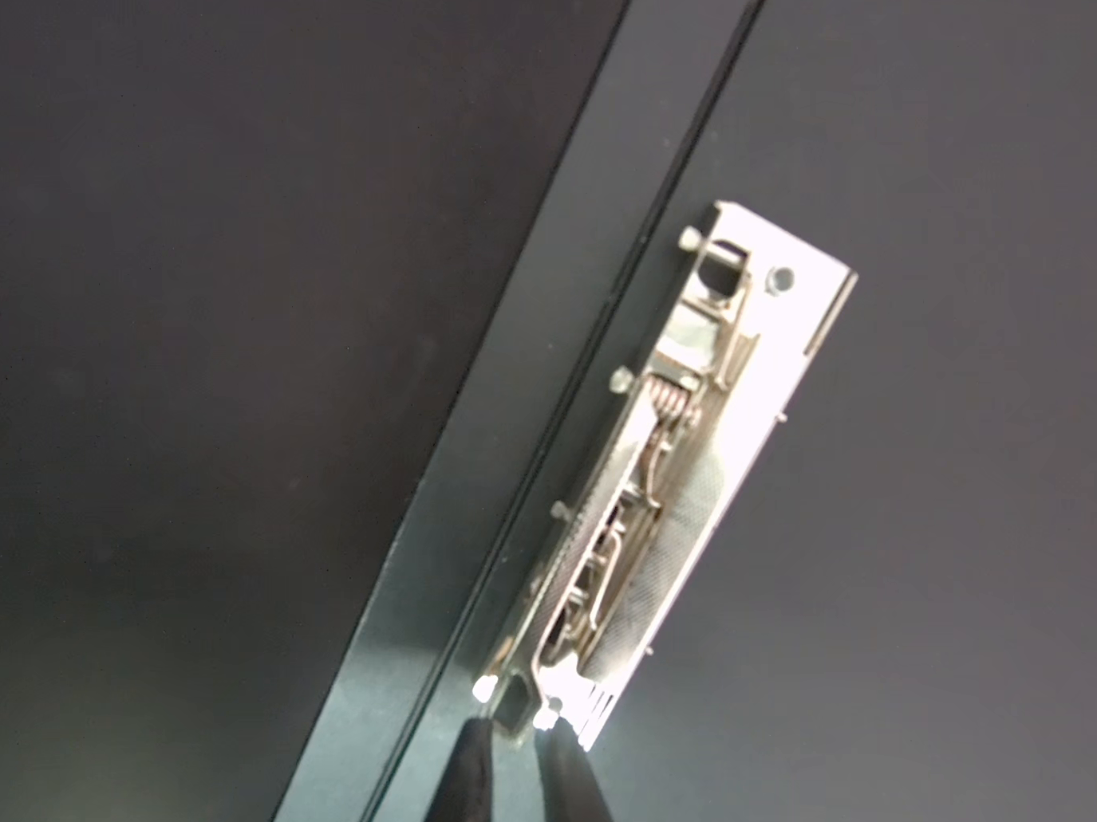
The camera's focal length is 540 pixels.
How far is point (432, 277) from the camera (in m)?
0.10
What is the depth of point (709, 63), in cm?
9.0
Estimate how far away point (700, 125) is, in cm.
9.2
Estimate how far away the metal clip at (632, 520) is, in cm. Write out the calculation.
Actual span ≈ 9.6 cm
Opposite edges: (522, 736), (782, 230)
Apparent span = √((782 - 522)² + (736 - 230)²) = 569 px
Depth = focal length × actual span / apparent span = 540 × 9.6 / 569 = 9.1 cm
